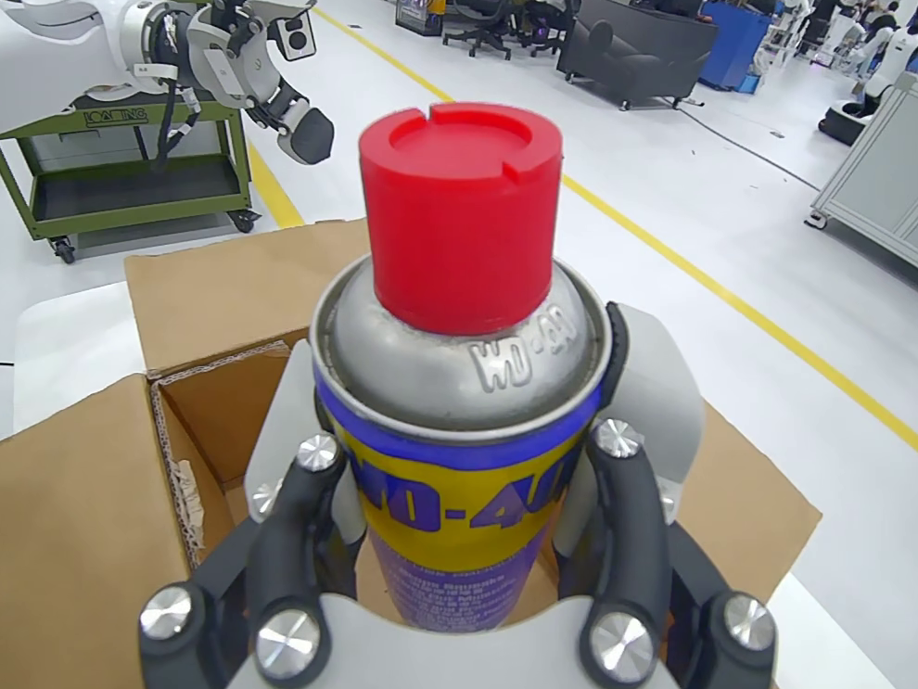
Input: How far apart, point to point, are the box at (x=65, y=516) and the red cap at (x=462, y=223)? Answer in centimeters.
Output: 28.4 cm
